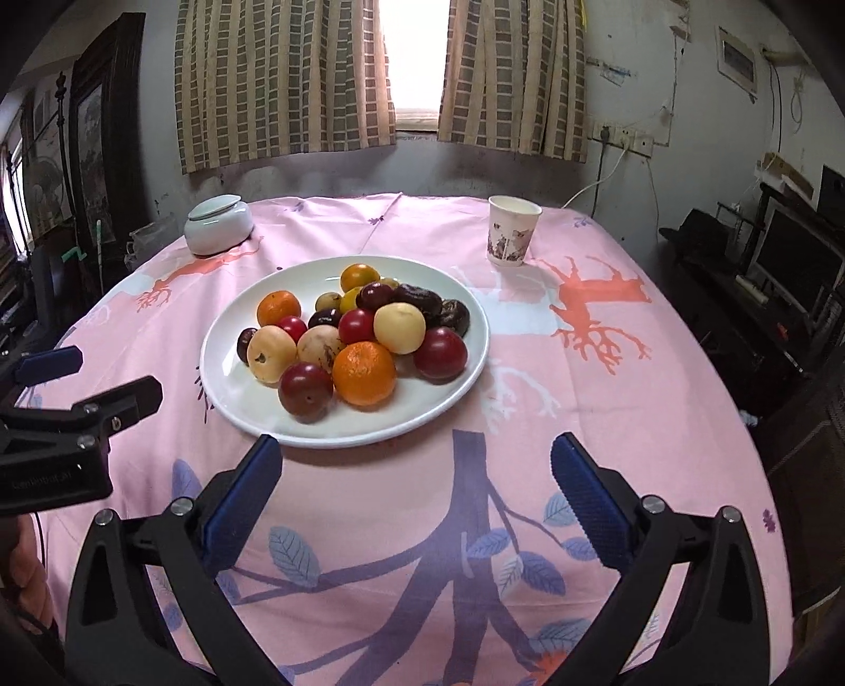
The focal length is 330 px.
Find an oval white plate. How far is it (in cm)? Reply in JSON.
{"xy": [247, 403], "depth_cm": 22.9}
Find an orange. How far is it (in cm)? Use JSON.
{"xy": [365, 372], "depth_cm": 21.7}
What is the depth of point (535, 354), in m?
0.280
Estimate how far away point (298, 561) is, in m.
0.151
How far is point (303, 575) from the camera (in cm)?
14.4
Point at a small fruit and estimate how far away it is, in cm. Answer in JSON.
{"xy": [400, 325], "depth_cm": 22.5}
